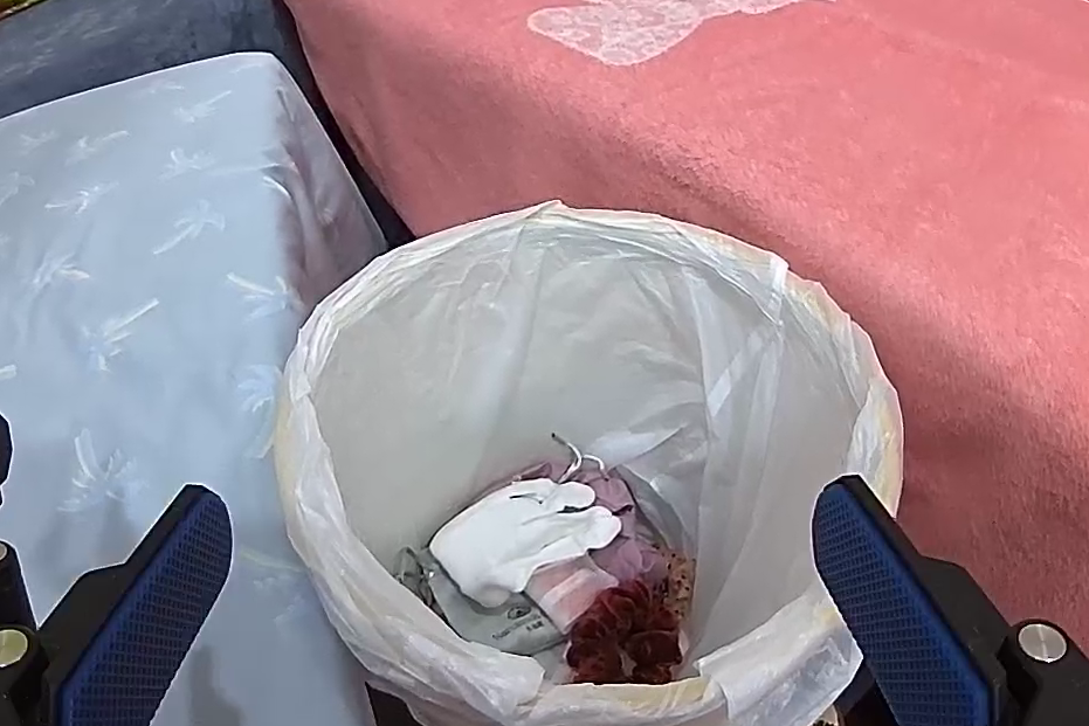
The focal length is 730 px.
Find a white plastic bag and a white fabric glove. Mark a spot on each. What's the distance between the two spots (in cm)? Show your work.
White plastic bag: pixel (666, 345), depth ≈ 38.8 cm
White fabric glove: pixel (535, 524), depth ≈ 40.6 cm
Offset in the image plane ≈ 12.7 cm
Depth offset = 40.6 - 38.8 = 1.8 cm
Distance = √(offset in the image plane² + depth offset²) = √(12.7² + 1.8²) = 12.8 cm
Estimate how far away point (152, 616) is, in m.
0.081
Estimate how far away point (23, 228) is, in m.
0.414
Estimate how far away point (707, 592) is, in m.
0.385
